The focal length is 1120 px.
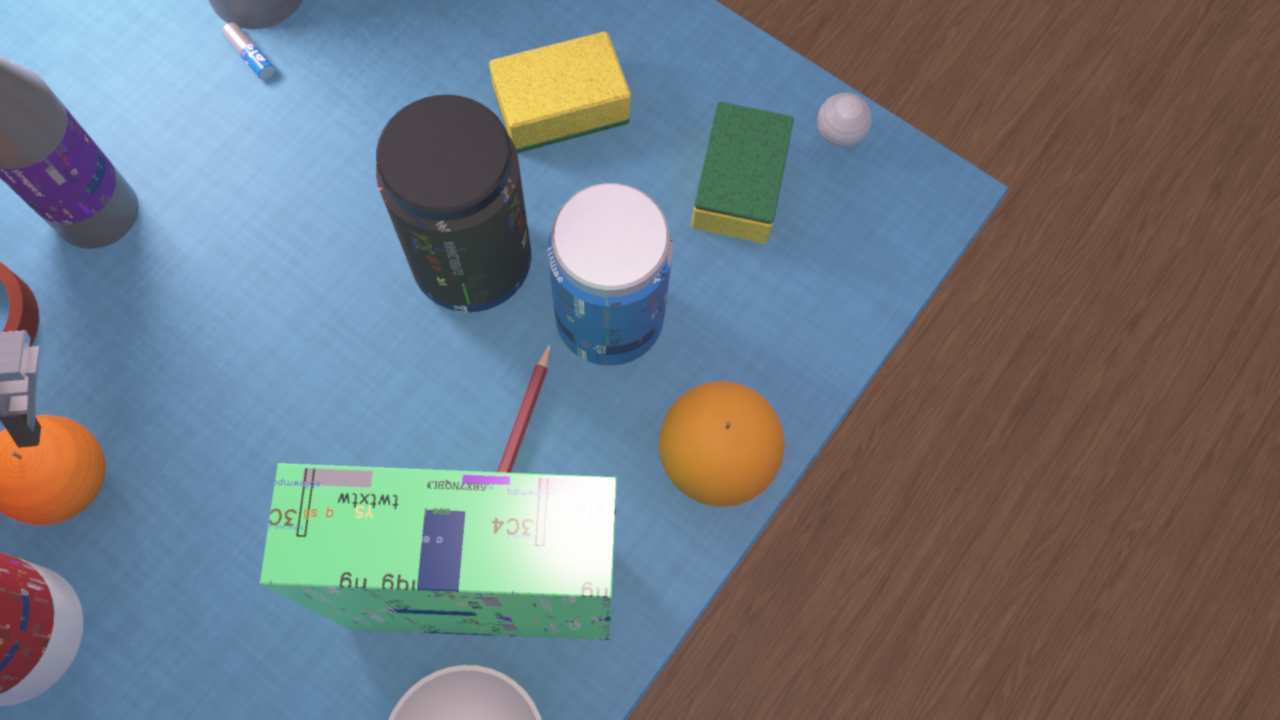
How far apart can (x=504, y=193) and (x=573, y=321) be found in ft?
0.317

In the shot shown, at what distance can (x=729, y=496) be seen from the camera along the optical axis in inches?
27.61

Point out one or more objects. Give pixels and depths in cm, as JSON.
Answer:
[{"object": "box", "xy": [444, 550], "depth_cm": 53.7}, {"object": "sponge", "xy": [742, 172], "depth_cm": 79.5}]

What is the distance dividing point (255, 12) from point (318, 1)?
5.2 centimetres

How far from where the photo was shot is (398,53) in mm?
864

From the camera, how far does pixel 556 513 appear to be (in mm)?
544

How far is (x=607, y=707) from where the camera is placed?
0.707 metres

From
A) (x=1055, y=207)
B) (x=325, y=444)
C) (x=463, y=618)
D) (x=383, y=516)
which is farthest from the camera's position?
(x=1055, y=207)

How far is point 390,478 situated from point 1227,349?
1.540 meters

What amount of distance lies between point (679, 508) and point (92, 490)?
0.377 meters

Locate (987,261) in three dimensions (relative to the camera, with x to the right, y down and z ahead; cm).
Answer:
(54.1, -15.3, 174.1)

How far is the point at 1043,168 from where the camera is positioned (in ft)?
5.905

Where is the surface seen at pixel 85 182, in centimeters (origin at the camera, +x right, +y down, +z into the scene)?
(-36.6, -11.7, 73.9)

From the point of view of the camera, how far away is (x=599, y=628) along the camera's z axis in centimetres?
65.8

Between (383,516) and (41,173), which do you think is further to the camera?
(41,173)

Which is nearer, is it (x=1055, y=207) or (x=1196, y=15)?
(x=1055, y=207)

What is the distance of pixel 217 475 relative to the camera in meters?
0.749

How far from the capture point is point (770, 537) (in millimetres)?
1585
